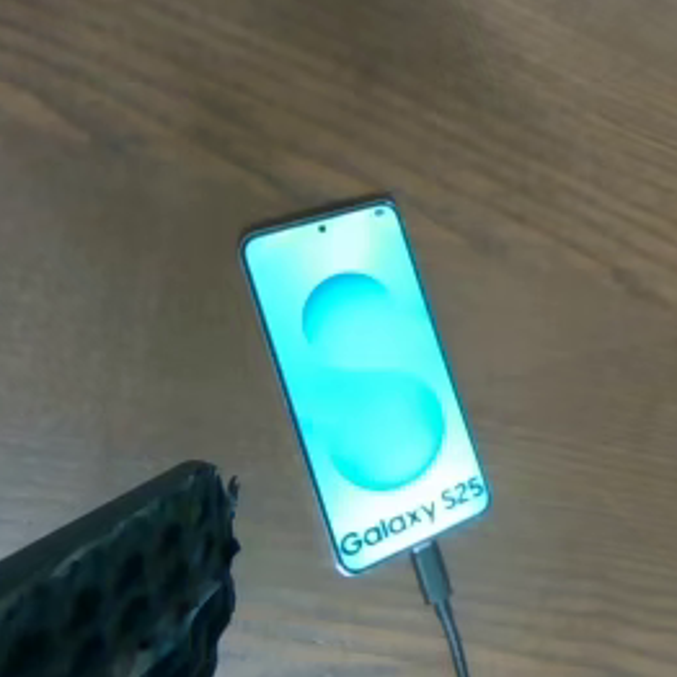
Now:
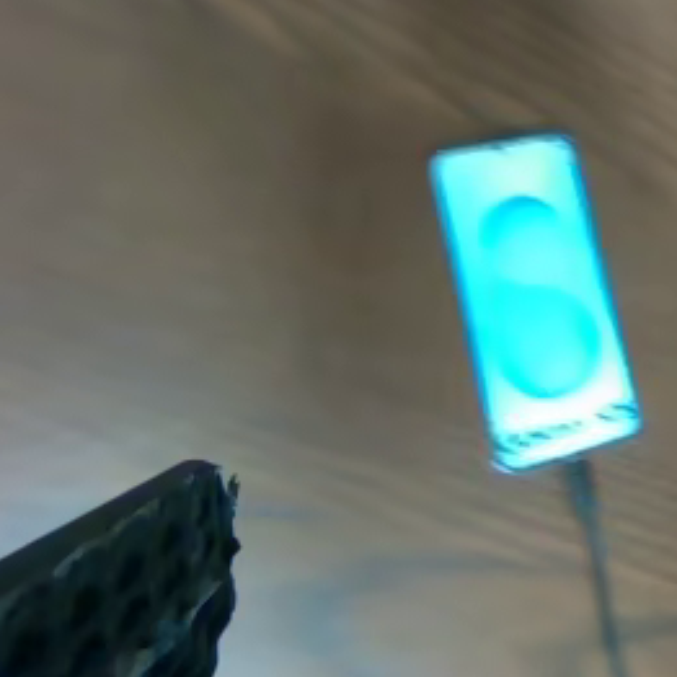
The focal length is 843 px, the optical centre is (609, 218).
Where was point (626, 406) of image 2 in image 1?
[473, 484]
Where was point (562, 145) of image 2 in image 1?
[386, 213]
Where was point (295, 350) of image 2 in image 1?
[94, 476]
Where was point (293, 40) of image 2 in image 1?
[65, 124]
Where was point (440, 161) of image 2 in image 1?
[252, 243]
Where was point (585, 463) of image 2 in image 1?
[433, 550]
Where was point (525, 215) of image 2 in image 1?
[351, 293]
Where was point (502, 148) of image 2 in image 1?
[320, 223]
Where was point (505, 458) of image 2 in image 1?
[344, 560]
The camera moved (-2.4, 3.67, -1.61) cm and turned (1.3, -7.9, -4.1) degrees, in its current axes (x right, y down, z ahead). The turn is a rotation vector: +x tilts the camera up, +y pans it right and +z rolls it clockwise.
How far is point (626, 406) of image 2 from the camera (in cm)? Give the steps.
In image 1: (473, 484)
Lens distortion: small
Without the rotation = (473, 484) rotated by (-1.3, 7.9, 4.1) degrees = (571, 495)
Disparity in y = 495 - 406 = 89 px
Pixels from centre = 495 - 218 = 277 px
Depth = (focal length * move down - pixels from centre * move ahead) / disparity = (843 * 3.67 - 277 * (-1.61)) / 89 = (3093.81 - (-445.97)) / 89 = 3539.78 / 89 = 39.8 cm
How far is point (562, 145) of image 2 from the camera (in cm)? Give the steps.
In image 1: (386, 213)
Lens distortion: small
Without the rotation = (386, 213) rotated by (-1.3, 7.9, 4.1) degrees = (507, 221)
Disparity in y = 221 - 145 = 76 px
Pixels from centre = 221 - 218 = 3 px
Depth = (focal length * move down - pixels from centre * move ahead) / disparity = (843 * 3.67 - 3 * (-1.61)) / 76 = (3093.81 - (-4.83)) / 76 = 3098.64 / 76 = 40.8 cm
